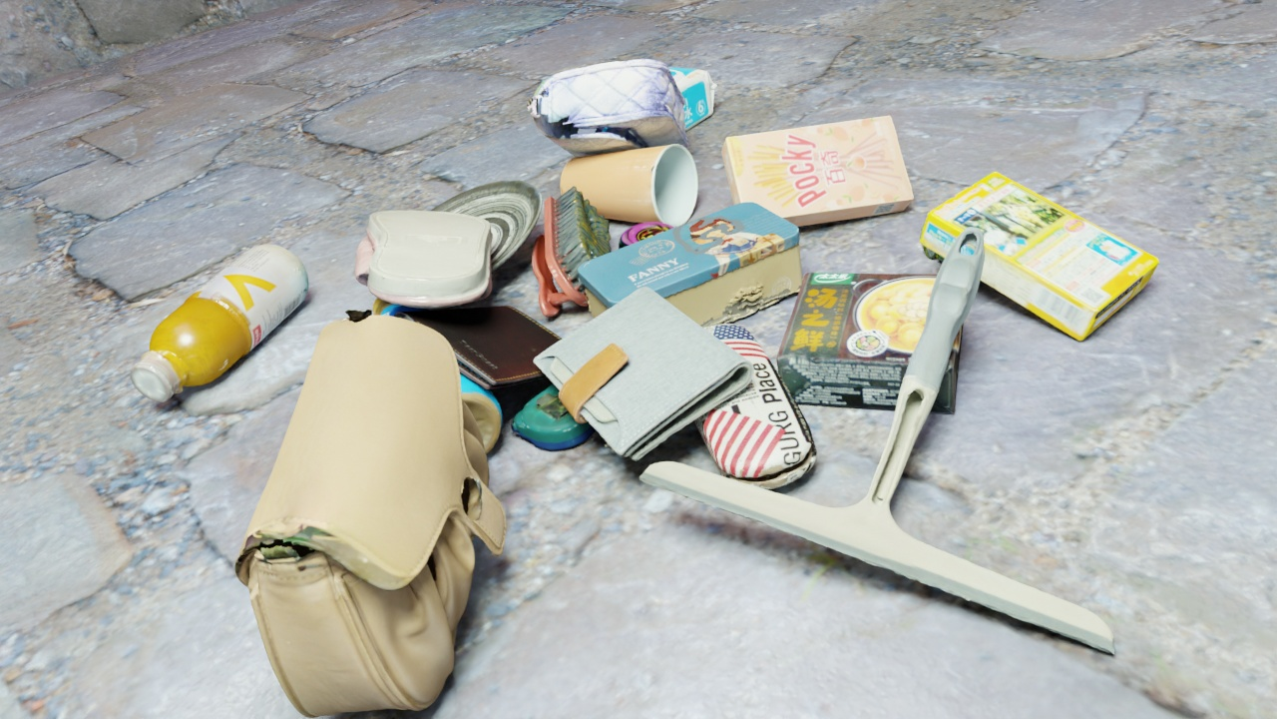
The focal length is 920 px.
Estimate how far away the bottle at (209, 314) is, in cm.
80.7
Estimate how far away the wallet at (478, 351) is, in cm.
66.8
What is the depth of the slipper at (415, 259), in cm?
74.0
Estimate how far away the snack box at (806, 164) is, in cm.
81.7
